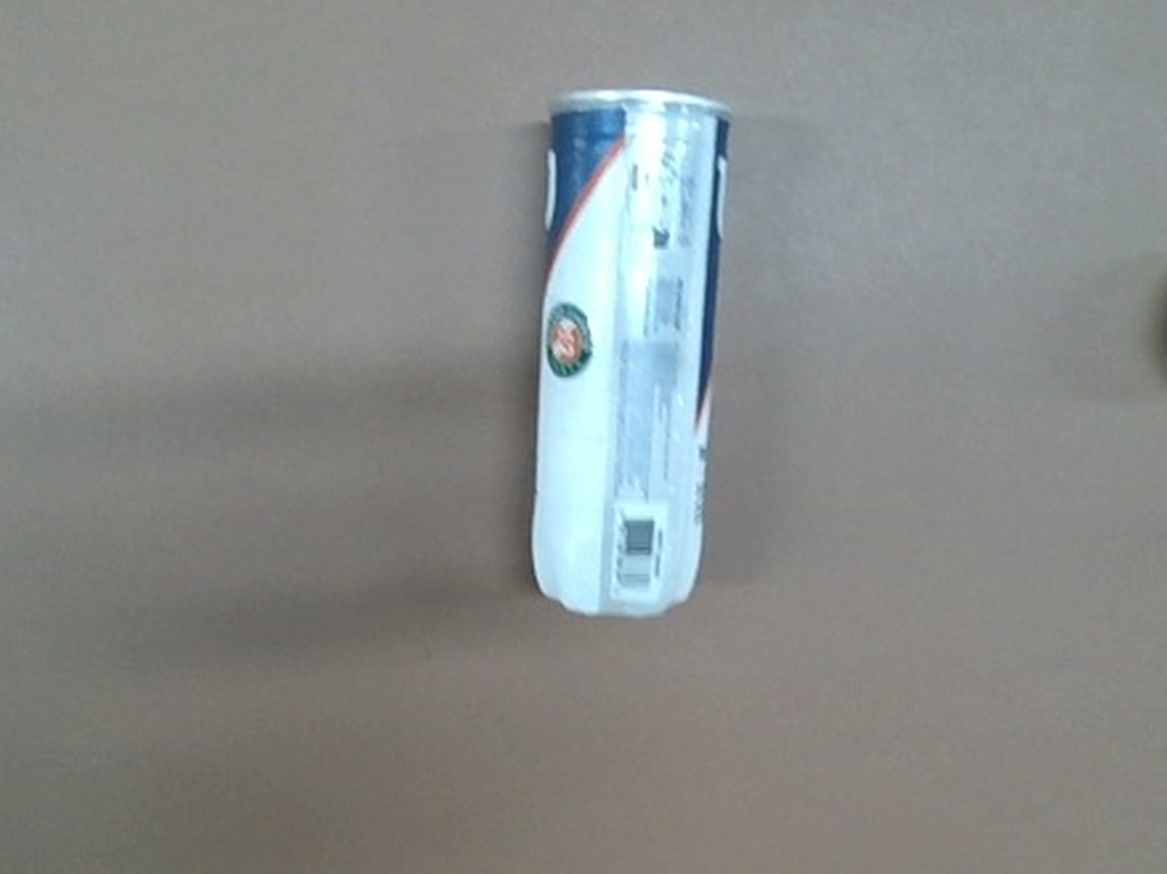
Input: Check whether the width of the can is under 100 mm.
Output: Yes
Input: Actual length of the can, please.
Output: About 207 mm, I think.
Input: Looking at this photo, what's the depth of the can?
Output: 408 mm or so.
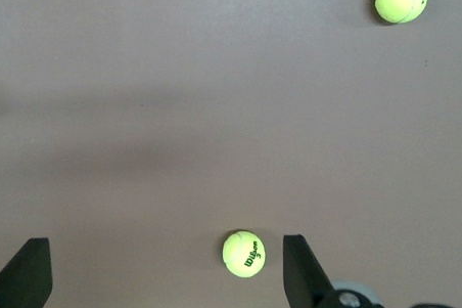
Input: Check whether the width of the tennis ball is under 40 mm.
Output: No
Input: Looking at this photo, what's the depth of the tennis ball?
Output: 611 mm or so.
